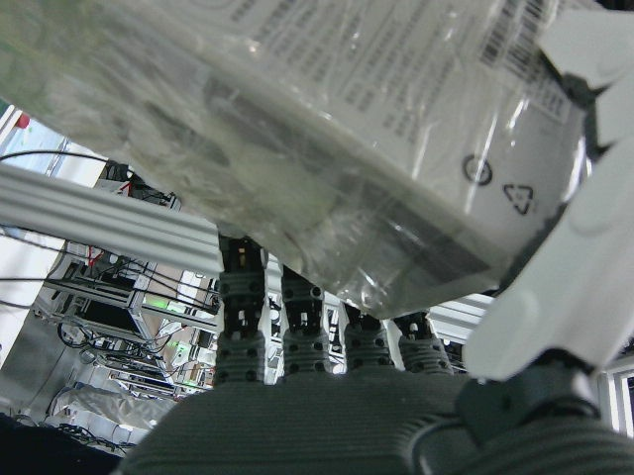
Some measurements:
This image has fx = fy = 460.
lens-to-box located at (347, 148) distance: 0.097 m.
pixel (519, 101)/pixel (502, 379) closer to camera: Pixel (502, 379).
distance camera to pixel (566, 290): 0.076 m.
